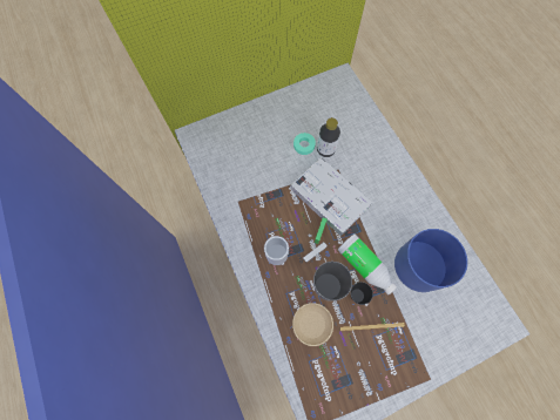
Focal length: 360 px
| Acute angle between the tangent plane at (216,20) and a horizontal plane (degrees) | 90° |
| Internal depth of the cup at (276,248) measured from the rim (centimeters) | 6.6 cm |
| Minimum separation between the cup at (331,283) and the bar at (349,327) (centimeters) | 6.6 cm |
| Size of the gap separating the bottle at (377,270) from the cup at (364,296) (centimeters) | 1.5 cm |
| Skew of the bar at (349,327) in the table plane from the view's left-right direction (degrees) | 3° |
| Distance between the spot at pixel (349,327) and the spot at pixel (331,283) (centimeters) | 11.3 cm |
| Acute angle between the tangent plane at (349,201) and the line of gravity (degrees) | 90° |
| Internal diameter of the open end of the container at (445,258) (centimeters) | 13.1 cm |
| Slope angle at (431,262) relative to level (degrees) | 0° |
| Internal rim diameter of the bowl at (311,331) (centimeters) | 9.0 cm |
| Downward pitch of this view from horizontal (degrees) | 71° |
